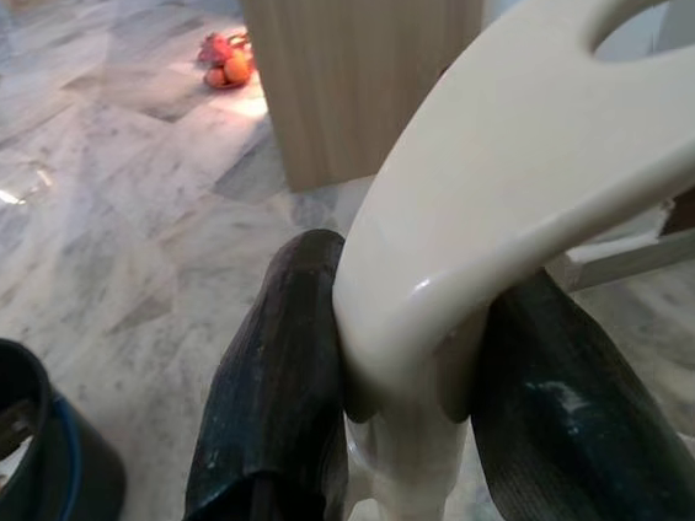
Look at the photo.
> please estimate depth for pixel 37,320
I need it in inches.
41.6 inches.
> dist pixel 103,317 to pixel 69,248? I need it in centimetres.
27.1 centimetres.
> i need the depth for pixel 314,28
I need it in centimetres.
94.2 centimetres.
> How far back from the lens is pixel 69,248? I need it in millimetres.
1194 millimetres.
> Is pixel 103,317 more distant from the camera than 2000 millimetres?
No.
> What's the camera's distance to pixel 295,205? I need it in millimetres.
1186 millimetres.
